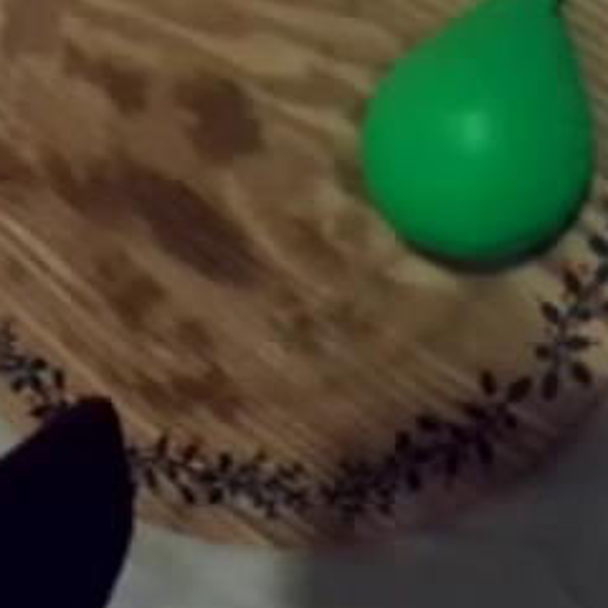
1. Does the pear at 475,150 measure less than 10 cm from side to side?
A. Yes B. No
A
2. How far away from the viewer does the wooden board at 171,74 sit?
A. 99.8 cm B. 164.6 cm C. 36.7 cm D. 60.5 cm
C
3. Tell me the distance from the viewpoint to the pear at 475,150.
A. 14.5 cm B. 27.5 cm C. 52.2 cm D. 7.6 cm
B
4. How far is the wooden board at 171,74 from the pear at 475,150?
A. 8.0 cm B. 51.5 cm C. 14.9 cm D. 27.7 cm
C
